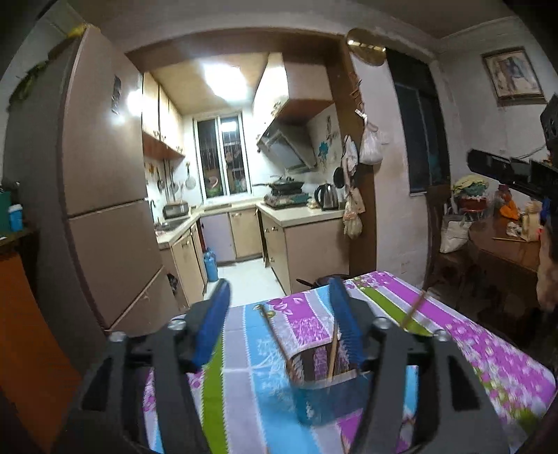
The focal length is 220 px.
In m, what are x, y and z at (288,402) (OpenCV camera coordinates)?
(0.017, 0.301, 0.289)

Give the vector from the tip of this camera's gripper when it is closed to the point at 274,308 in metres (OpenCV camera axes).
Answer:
(-0.014, 0.194, 0.474)

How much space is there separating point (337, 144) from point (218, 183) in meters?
2.188

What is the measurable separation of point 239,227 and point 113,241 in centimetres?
226.8

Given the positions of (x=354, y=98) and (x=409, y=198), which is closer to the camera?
(x=354, y=98)

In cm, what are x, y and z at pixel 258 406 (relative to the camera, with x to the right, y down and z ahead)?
(-3.6, 30.9, 28.4)

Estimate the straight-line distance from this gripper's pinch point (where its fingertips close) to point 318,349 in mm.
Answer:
202

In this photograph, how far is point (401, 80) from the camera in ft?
4.140

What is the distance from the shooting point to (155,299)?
797 mm

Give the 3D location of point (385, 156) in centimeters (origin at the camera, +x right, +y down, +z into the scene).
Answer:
(71.2, -49.9, 125.3)

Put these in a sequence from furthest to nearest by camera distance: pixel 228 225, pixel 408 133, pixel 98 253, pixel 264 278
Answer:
pixel 228 225 → pixel 264 278 → pixel 408 133 → pixel 98 253

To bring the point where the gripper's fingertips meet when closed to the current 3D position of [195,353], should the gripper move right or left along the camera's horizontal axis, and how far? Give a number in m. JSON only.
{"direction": "left", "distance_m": 0.033}

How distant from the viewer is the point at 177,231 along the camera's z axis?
165.3cm

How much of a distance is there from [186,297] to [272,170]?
236.3 cm

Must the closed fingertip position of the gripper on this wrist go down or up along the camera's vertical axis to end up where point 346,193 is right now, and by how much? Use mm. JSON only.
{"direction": "up", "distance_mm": 293}

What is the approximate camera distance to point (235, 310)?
2.024 feet

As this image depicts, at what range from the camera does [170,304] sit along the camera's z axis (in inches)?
37.03

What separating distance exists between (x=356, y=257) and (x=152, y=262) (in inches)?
54.43

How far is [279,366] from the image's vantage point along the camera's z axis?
1.256ft

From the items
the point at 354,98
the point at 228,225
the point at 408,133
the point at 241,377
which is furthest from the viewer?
the point at 228,225

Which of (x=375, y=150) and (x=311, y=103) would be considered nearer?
(x=375, y=150)

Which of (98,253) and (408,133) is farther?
(408,133)

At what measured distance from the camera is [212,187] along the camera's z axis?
3.216 m

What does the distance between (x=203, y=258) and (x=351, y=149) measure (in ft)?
6.494

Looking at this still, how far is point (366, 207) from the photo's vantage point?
1.357 metres

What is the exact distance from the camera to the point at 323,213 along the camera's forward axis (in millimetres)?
1543

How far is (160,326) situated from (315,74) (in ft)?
6.140
